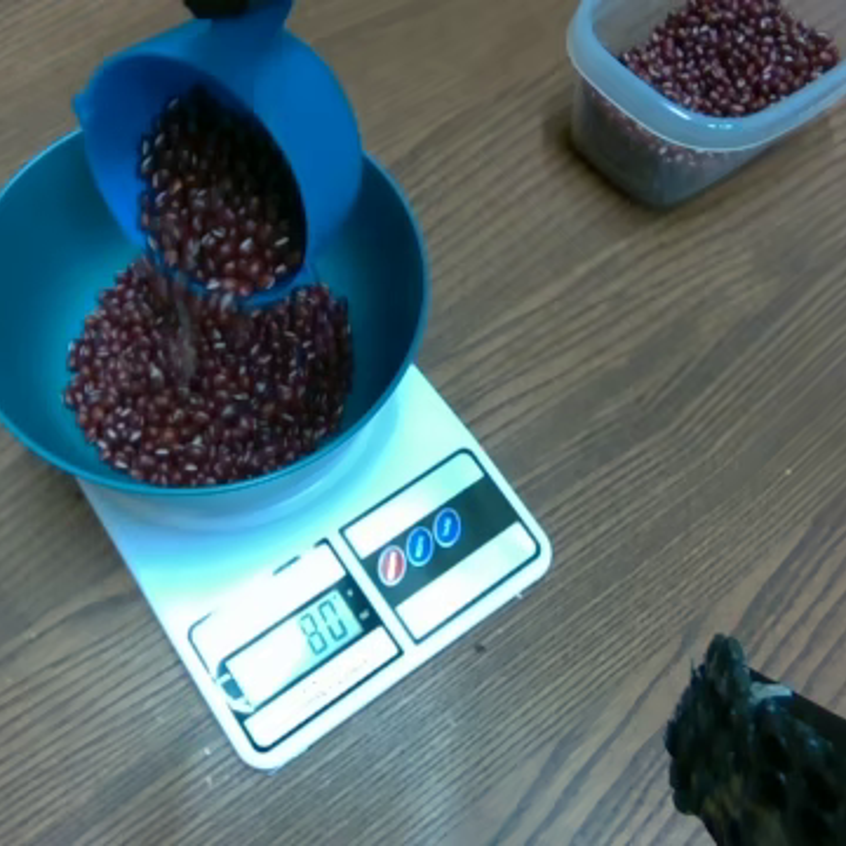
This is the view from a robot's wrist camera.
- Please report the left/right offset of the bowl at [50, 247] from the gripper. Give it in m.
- Left 0.114 meters
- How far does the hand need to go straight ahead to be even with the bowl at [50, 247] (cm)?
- Roughly 24.0 centimeters
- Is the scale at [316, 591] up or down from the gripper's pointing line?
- Down
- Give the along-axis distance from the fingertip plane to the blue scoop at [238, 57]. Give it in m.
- Roughly 0.169 meters
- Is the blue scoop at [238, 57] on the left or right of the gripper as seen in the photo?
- Left
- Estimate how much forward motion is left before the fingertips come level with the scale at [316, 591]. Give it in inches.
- Roughly 7.0 inches
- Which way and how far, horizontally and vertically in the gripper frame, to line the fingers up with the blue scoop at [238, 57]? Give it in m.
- Left 0.026 meters, then up 0.071 meters
